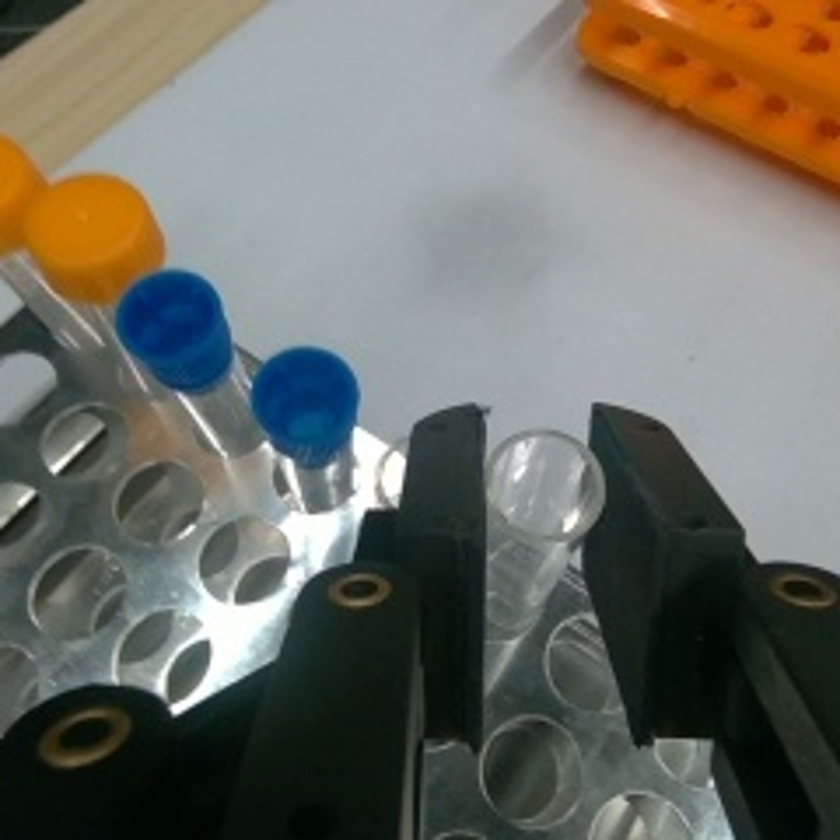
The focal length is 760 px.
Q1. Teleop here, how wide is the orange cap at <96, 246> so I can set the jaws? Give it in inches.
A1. About 0.8 in

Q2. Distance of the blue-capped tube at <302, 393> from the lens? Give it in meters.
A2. About 0.118 m

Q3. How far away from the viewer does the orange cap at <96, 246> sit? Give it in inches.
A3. About 5.0 in

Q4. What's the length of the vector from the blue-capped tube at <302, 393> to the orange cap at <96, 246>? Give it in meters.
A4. About 0.045 m

